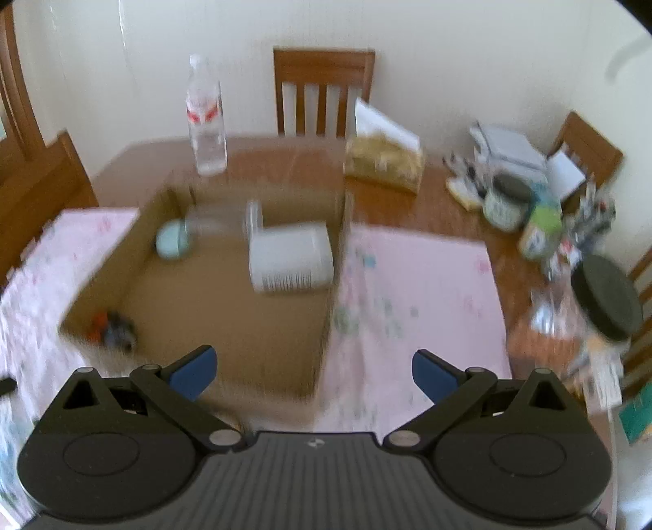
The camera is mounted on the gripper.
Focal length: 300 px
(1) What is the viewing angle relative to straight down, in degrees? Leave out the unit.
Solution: 43
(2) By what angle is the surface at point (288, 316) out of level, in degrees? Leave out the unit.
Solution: 4
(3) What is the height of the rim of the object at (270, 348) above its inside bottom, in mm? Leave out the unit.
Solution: 57
